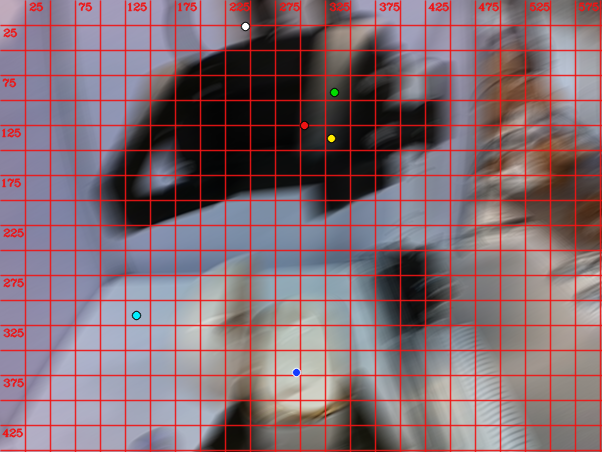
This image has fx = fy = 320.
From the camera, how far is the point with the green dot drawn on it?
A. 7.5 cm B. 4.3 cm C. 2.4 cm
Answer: A
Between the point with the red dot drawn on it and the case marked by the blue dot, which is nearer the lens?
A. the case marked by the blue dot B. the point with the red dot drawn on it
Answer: A
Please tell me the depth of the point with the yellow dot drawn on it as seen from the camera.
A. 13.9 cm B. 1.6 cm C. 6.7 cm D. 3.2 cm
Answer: C
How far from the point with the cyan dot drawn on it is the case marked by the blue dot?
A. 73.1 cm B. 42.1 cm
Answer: A
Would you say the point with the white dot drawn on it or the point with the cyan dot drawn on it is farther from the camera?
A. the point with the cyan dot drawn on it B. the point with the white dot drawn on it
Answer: A
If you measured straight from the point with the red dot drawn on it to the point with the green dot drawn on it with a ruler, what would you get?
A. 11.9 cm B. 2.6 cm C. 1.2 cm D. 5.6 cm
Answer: D
